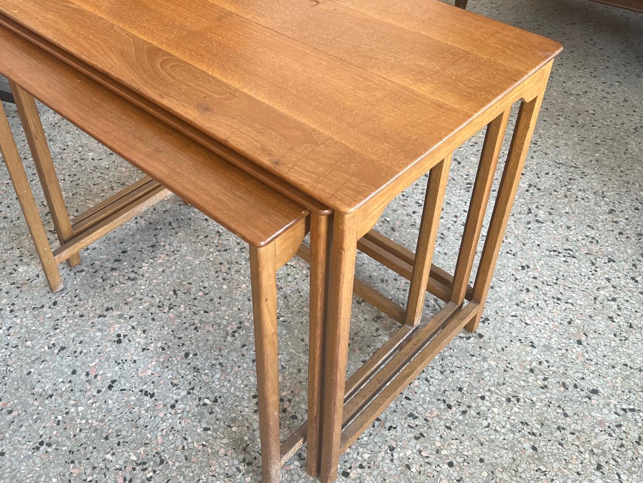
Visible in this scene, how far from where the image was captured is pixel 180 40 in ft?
3.31

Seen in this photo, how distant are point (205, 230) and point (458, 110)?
900 mm

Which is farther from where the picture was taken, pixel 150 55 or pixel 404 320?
pixel 404 320

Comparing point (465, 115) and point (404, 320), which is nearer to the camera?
point (465, 115)

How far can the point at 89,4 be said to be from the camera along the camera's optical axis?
1095 mm

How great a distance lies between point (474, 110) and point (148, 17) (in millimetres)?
555

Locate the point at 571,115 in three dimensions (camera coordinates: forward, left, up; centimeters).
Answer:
(204, -75, 38)

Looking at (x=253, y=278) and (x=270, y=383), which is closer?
(x=253, y=278)

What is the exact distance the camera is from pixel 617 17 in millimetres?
2507

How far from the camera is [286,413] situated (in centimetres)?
127

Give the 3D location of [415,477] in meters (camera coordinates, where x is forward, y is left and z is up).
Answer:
(1.19, -0.16, -0.41)

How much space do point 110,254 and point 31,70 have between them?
63 cm

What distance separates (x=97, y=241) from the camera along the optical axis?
160 cm

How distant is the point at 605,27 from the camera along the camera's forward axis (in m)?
2.44

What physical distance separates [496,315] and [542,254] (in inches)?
9.2

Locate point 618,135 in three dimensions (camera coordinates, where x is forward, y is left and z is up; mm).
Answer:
(1965, -852, 305)

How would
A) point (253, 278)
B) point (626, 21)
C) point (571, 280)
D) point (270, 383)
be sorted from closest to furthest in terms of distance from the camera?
point (253, 278) < point (270, 383) < point (571, 280) < point (626, 21)

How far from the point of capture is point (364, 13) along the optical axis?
42.6 inches

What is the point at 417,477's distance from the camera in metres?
1.19

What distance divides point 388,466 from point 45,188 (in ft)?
2.87

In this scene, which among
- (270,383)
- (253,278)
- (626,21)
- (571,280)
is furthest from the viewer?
(626,21)

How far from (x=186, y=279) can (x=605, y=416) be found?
2.94 feet

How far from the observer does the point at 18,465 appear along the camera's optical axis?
1177 millimetres
